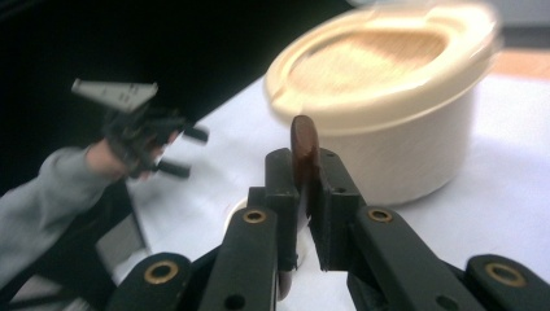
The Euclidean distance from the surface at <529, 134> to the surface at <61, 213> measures 62.4 centimeters.
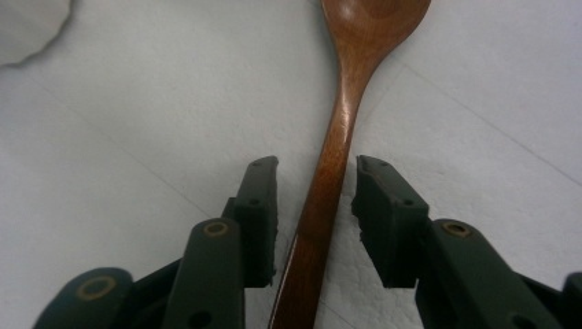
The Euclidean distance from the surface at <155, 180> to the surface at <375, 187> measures 8.4 centimeters.
